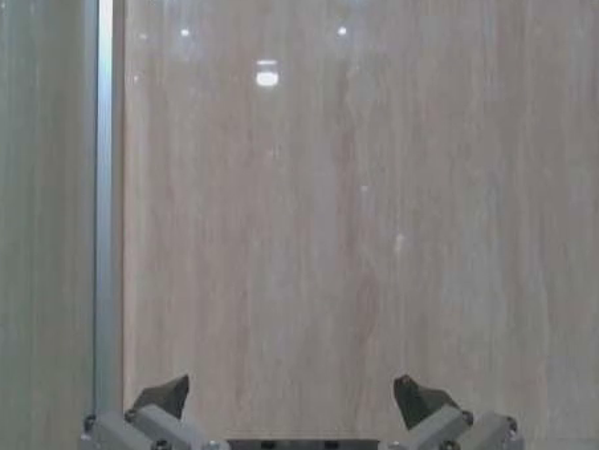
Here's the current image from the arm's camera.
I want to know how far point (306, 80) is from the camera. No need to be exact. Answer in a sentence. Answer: The range from the camera to point (306, 80) is 69 centimeters.
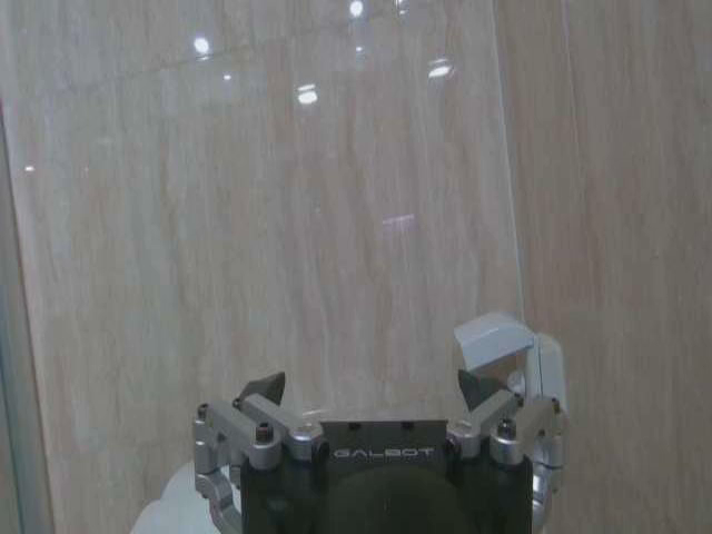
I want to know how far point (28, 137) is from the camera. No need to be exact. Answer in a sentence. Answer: The range from the camera to point (28, 137) is 69 centimeters.
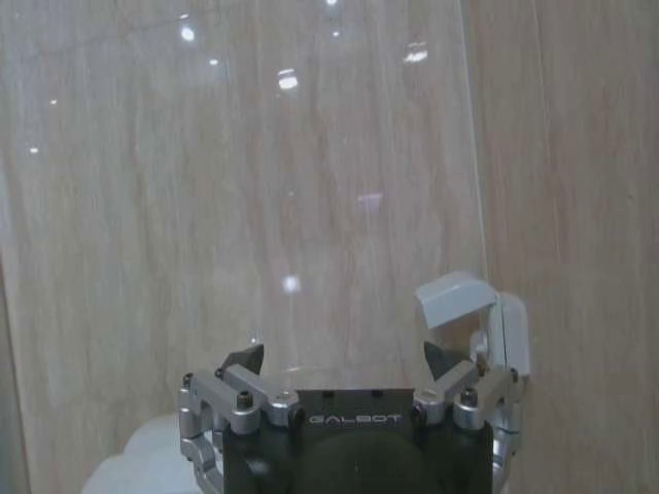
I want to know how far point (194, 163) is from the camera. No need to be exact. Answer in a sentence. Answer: The range from the camera to point (194, 163) is 60 centimeters.
